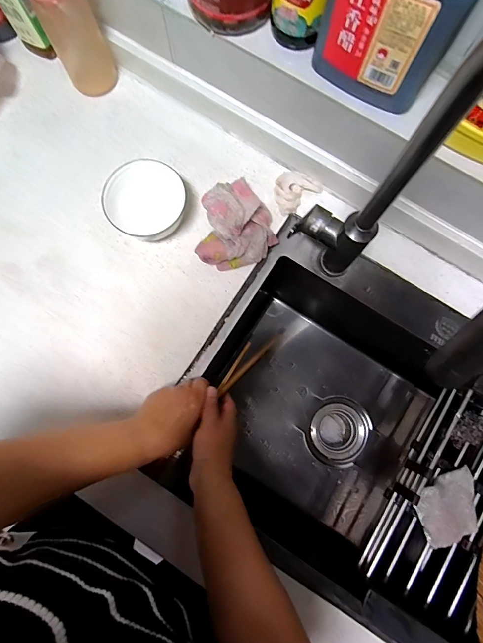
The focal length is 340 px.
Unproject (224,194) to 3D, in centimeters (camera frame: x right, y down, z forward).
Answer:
(-2.4, -18.2, 48.6)

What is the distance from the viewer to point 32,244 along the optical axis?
1.780 ft

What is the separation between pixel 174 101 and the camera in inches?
23.30

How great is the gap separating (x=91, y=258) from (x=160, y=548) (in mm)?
439

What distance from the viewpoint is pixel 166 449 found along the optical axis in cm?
39.4

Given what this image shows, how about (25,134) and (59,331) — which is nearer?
(59,331)

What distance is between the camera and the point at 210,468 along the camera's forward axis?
15.23 inches

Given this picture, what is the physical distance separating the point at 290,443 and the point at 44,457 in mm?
477

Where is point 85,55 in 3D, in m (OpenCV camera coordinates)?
(-0.250, -0.425, 0.543)

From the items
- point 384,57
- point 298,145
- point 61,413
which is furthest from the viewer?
point 298,145

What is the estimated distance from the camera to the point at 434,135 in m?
0.253

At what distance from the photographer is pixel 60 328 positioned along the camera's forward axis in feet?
1.636

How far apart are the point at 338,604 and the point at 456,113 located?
0.566m

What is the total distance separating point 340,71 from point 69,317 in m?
0.481

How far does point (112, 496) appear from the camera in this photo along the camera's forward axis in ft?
1.595

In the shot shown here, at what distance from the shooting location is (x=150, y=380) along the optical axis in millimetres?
493

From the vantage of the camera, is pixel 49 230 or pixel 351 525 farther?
pixel 351 525

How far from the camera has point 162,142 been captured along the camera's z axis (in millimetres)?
575

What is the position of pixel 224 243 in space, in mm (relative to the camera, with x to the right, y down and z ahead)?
(-25, -114, 496)

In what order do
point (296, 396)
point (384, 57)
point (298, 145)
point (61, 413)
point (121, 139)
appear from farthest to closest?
point (296, 396), point (121, 139), point (298, 145), point (61, 413), point (384, 57)

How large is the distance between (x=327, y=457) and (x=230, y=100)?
2.177 ft

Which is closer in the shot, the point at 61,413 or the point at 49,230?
the point at 61,413

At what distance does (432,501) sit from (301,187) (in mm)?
535
